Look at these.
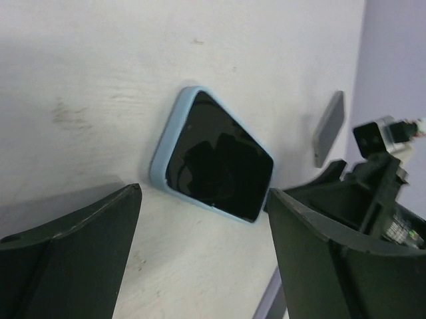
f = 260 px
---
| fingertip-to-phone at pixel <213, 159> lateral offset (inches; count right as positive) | 0.2 |
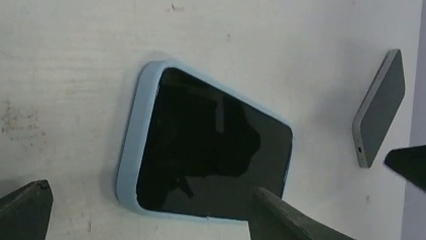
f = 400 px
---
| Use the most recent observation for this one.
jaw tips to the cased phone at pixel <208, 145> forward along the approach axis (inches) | 2.3 |
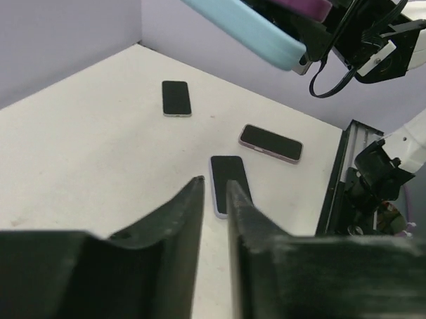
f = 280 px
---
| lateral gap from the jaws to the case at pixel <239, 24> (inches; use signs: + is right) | 0.4 |
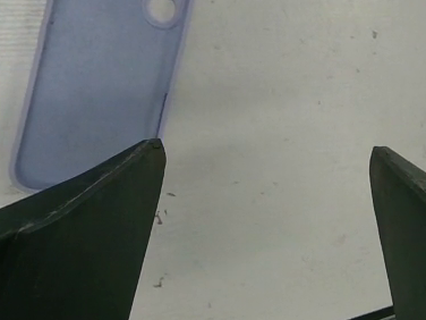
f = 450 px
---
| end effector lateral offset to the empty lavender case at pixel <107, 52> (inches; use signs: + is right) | -3.8 |
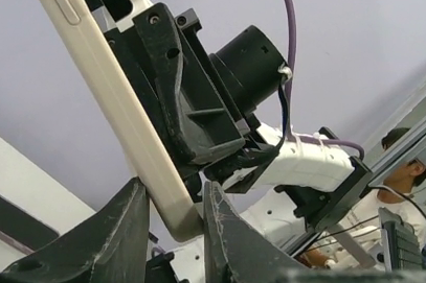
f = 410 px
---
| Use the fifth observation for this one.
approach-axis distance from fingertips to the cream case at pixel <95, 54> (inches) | 0.7 |
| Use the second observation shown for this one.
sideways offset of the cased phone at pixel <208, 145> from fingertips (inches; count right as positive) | 1.2 |
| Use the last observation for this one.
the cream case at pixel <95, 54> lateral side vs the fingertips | left |
